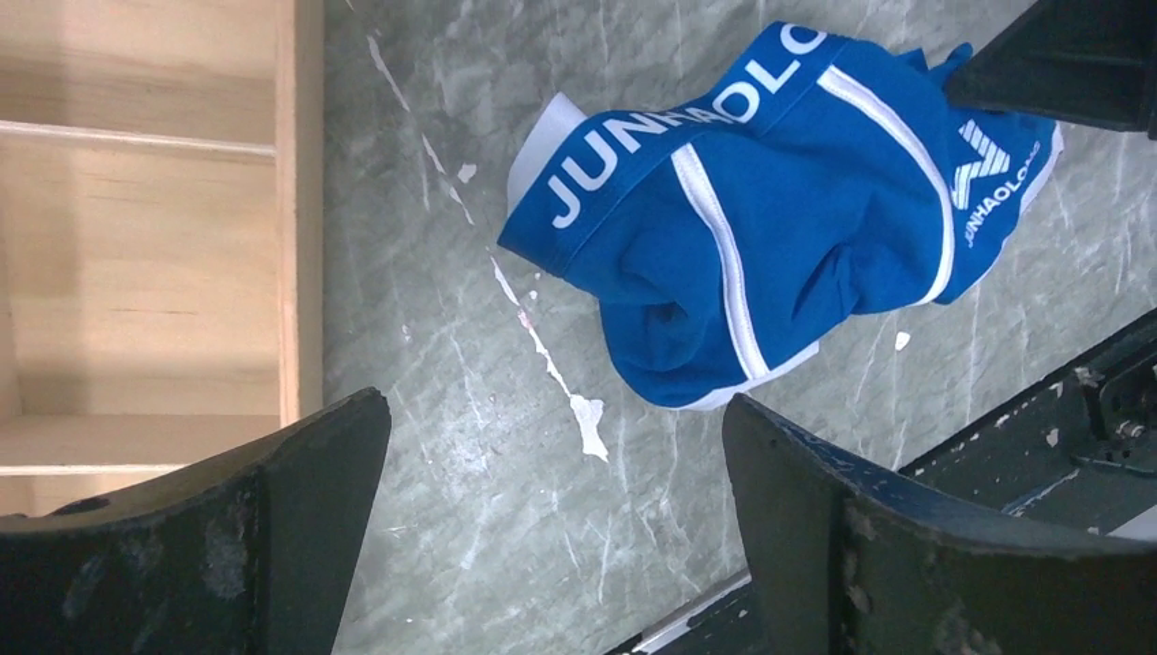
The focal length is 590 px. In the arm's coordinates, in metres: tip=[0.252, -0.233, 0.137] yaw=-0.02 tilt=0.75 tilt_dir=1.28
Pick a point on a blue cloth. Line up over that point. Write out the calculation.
Blue cloth: pixel (760, 212)
Where the gripper would land: (498, 324)
Error right in the picture ≈ 0.089 m
Error up in the picture ≈ 0.050 m
Picture right, in the arm's axes = (cos(yaw), sin(yaw)) = (cos(-0.02), sin(-0.02)) = (1.000, -0.020)
Picture up, in the arm's axes = (-sin(yaw), cos(yaw)) = (0.020, 1.000)
Move = error right * picture right + error up * picture up = 0.089 * (1.000, -0.020) + 0.050 * (0.020, 1.000) = (0.090, 0.048) m
Target = tip + move = (0.252, -0.233) + (0.090, 0.048) = (0.342, -0.185) m
Length of the move = sqrt(0.090^2 + 0.048^2) = 0.102 m
Already lined up (within 0.02 m)? 0.102 >= 0.02, so no
